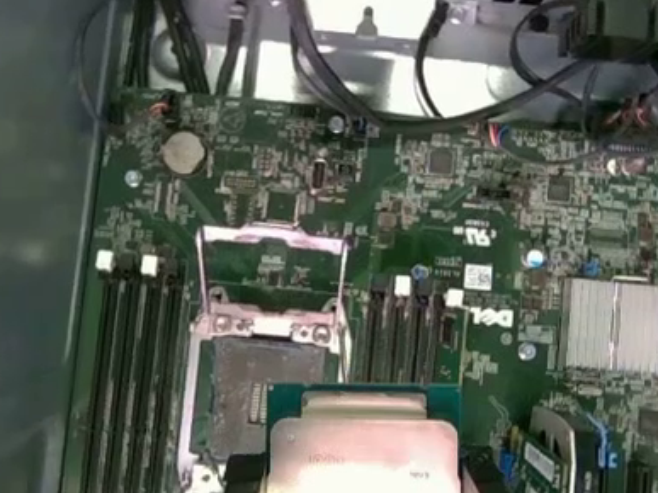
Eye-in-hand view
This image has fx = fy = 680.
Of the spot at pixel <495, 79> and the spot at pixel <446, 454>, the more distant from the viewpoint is the spot at pixel <495, 79>.
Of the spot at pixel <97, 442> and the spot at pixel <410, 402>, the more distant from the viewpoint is the spot at pixel <97, 442>.
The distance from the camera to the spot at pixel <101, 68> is 31.2 cm.
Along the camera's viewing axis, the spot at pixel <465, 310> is 31.8 cm out.
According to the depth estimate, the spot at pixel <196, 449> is 31.7 cm from the camera.
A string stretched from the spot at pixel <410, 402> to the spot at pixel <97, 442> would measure 20.7 cm.
